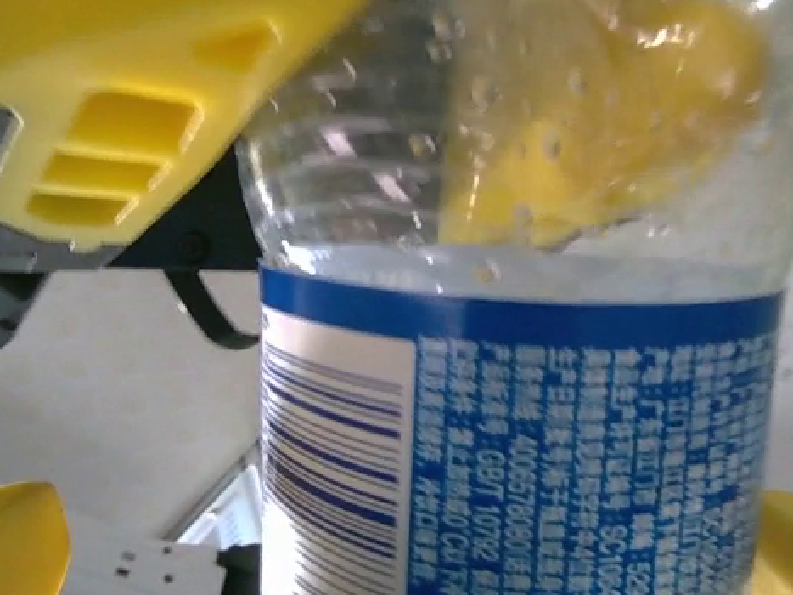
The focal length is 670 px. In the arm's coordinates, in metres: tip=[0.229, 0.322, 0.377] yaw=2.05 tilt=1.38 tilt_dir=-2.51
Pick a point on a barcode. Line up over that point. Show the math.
Barcode: pixel (335, 504)
Spot straight below the gripper: (394, 520)
Offset right in the image ≈ 0.015 m (measured in the arm's xy plane; from this camera angle, the point appears left of the landing spot)
Offset up in the image ≈ -0.015 m (measured in the arm's xy plane; from this camera angle, the point appears above the landing spot)
Image right, in the arm's axes = (cos(yaw), sin(yaw)) = (cos(2.05), sin(2.05)) = (-0.461, 0.887)
Image up, in the arm's axes = (-sin(yaw), cos(yaw)) = (-0.887, -0.461)
Move = offset right × image right + offset up × image up = 0.015 × (-0.461, 0.887) + (-0.015) × (-0.887, -0.461) = (0.006, 0.020) m
Target = tip + move = (0.229, 0.322) + (0.006, 0.020) = (0.235, 0.342) m
Length of the move = √(0.006² + 0.020²) = 0.021 m
Lined up before moving (within 0.02 m)? 0.021 ≥ 0.02, so no
